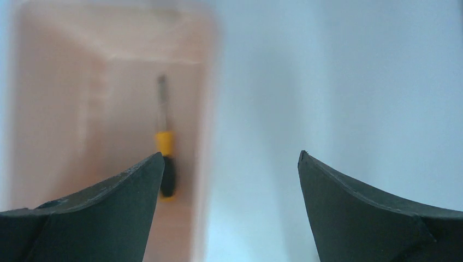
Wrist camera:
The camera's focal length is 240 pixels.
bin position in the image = 65,109
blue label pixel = No blue label in view.
